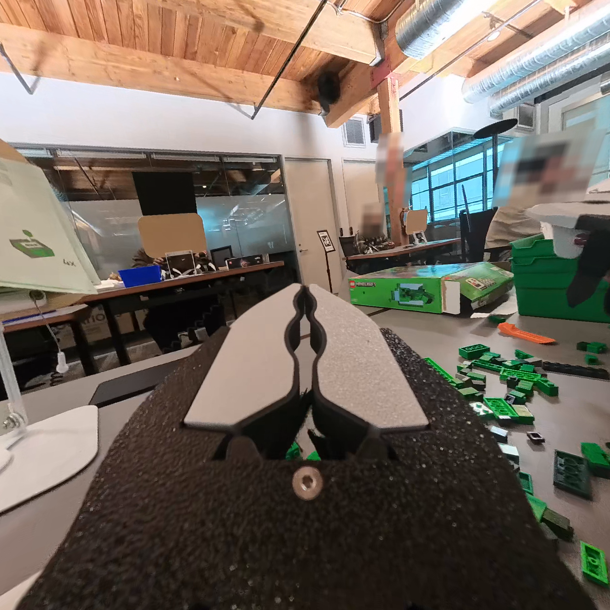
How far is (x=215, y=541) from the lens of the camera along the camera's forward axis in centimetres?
4.2

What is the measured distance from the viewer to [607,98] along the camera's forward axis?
434.3cm

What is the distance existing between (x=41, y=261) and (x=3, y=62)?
418.2 cm

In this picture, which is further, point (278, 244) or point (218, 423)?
point (278, 244)

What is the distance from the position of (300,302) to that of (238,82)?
469.8cm

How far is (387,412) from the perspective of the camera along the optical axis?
6.7 centimetres

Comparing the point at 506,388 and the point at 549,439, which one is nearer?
the point at 549,439

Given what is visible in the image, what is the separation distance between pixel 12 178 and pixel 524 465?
58.9cm

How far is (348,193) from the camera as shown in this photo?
4799 mm

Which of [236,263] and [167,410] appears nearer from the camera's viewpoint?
[167,410]

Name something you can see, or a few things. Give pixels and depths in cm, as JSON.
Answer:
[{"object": "white stand", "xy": [42, 439], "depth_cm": 29.4}, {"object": "green set box", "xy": [426, 293], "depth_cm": 53.9}, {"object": "grey table", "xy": [561, 416], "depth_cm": 21.6}, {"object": "orange brick separator", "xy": [525, 333], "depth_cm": 36.9}]

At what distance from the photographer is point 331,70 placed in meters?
3.842

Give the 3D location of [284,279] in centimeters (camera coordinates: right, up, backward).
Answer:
(-34.9, 44.8, -442.7)

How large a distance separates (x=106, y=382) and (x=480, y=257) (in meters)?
2.487

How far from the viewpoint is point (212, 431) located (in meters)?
0.063

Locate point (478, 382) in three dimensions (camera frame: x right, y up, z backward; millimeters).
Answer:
(182, -81, -268)

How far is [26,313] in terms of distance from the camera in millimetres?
284

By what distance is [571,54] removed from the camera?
11.523 ft
